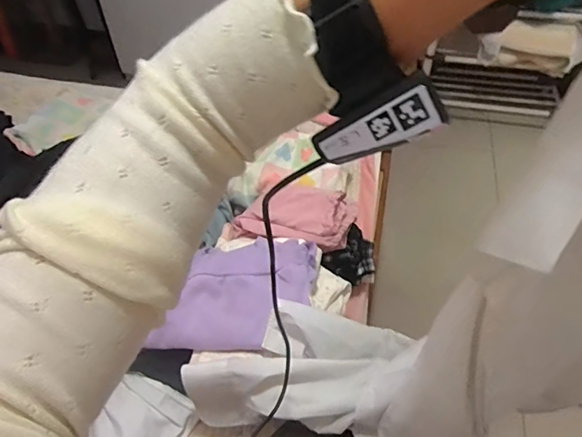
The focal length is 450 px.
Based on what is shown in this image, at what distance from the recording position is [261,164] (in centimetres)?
100.3

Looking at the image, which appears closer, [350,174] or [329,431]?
[329,431]

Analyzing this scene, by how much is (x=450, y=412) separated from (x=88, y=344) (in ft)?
1.312

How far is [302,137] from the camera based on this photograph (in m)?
1.043

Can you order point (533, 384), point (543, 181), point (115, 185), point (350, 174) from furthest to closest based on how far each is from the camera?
point (350, 174) > point (533, 384) > point (543, 181) > point (115, 185)

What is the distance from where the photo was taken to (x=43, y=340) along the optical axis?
0.608ft

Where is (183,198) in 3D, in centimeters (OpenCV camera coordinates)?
(-5.6, -1.0, 23.5)

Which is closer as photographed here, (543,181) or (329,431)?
(543,181)

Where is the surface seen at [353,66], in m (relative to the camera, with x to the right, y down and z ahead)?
(0.031, -0.077, 0.229)

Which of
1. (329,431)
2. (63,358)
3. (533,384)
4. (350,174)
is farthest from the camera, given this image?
(350,174)

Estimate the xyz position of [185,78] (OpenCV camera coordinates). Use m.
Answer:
(-0.054, -0.071, 0.230)

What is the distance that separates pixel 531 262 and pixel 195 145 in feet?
0.631

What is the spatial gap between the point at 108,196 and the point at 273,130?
9.6 cm

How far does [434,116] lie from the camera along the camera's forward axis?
233 millimetres

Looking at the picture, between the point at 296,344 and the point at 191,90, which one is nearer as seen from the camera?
the point at 191,90

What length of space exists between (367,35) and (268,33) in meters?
0.048

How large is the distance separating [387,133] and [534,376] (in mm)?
297

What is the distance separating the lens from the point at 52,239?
0.657 ft

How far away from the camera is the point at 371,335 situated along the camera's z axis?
0.648 m

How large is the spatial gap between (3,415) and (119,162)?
0.116m

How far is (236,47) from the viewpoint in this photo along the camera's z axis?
0.223 meters

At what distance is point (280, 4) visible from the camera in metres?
0.218

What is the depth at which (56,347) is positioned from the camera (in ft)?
0.616
